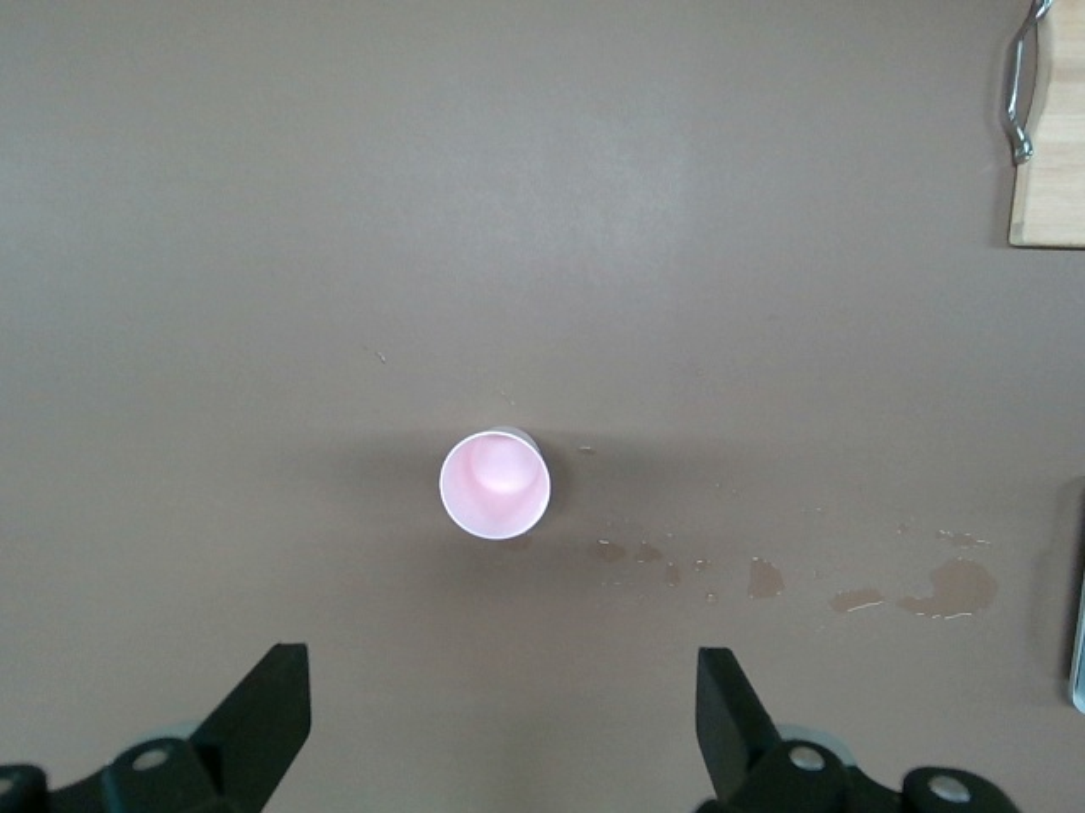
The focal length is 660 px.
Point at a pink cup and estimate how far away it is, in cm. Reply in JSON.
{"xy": [495, 478], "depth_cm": 52.5}
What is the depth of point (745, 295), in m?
0.507
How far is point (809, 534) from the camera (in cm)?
53.5
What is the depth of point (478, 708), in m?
0.562
